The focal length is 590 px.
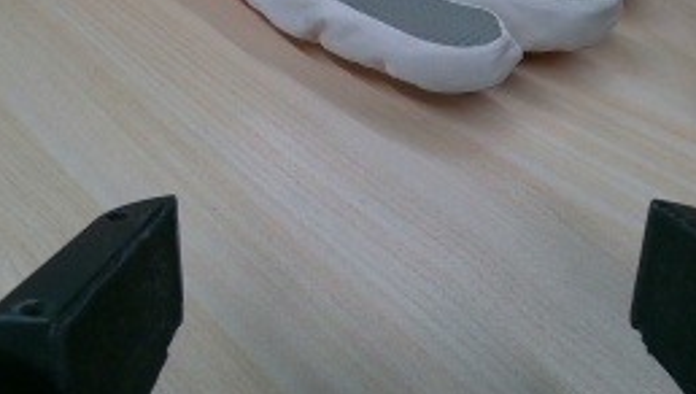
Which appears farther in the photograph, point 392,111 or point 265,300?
point 392,111

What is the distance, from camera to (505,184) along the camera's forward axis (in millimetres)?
151

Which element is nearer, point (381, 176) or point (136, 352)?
point (136, 352)

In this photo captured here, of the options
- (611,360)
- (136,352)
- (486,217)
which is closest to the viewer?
(136,352)

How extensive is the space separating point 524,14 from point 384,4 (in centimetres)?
3.7

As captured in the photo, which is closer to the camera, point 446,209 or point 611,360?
point 611,360

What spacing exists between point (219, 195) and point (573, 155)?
3.69 inches

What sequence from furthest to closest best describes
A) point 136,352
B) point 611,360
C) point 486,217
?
point 486,217 → point 611,360 → point 136,352

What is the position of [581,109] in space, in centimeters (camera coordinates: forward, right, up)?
(16.2, 6.5, 2.4)

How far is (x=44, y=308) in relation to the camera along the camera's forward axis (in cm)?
6.1

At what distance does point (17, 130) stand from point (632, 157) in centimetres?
17.3

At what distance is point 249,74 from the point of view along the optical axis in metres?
0.177

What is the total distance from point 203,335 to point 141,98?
0.078 meters

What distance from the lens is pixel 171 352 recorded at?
0.438 ft

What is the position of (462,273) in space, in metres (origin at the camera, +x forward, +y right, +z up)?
(0.139, 0.027, -0.018)

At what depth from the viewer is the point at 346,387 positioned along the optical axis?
12.7cm

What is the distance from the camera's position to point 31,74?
18.3 centimetres

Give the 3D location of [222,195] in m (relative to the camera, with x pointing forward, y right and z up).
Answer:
(0.155, -0.033, 0.000)

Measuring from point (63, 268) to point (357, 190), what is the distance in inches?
3.60

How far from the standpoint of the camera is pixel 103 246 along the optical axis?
7.5 cm

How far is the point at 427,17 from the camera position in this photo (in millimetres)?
152

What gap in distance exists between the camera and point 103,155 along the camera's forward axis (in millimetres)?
164

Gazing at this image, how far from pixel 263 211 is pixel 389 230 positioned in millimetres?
33
